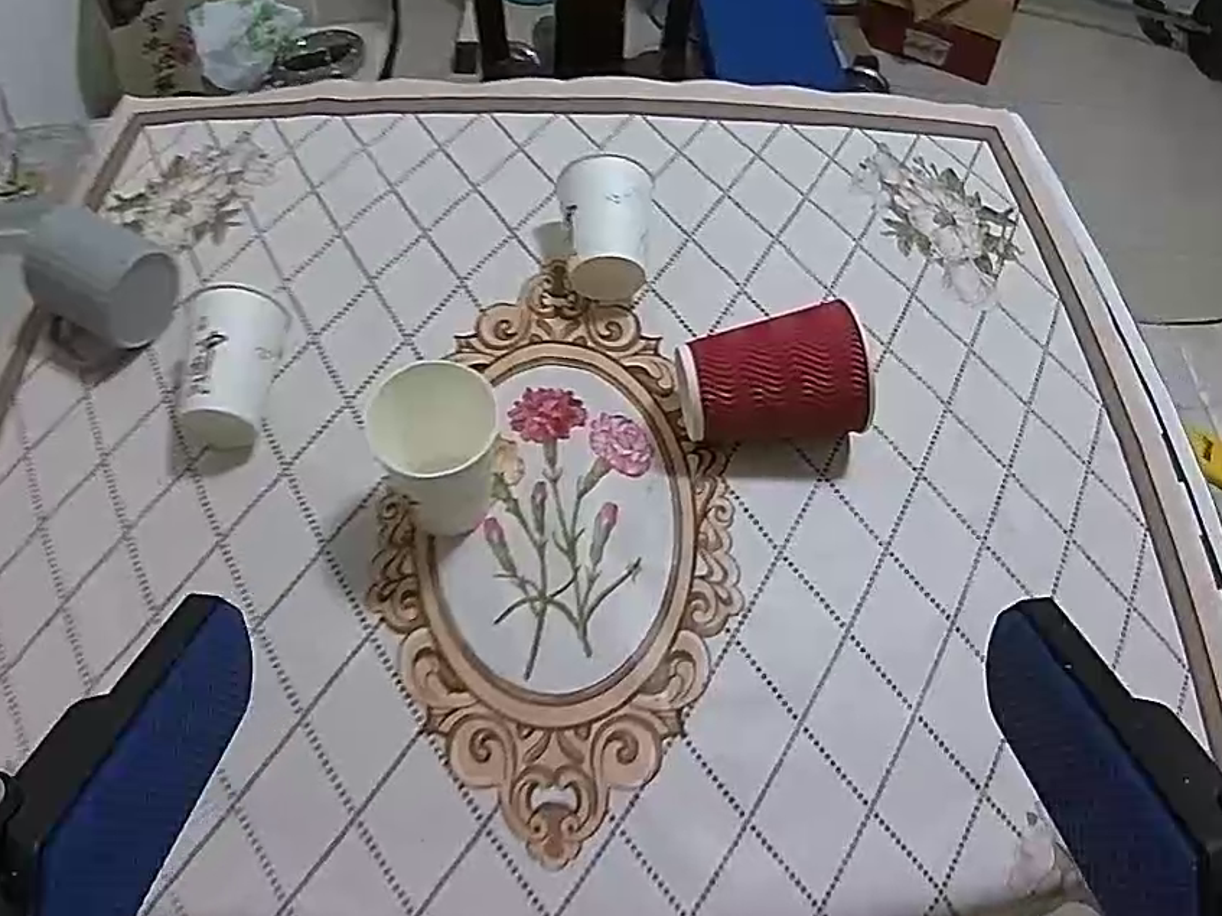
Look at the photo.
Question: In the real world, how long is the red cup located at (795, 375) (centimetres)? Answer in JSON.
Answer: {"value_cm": 11.5}

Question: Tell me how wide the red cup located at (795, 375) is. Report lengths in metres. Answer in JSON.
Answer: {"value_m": 0.075}

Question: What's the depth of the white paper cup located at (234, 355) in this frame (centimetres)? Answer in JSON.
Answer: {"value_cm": 52.4}

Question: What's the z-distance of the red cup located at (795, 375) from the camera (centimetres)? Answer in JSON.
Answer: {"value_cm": 52.3}

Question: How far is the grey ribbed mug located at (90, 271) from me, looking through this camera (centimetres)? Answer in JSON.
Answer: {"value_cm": 54.0}

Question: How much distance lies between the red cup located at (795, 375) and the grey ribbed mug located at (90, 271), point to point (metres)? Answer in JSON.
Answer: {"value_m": 0.477}

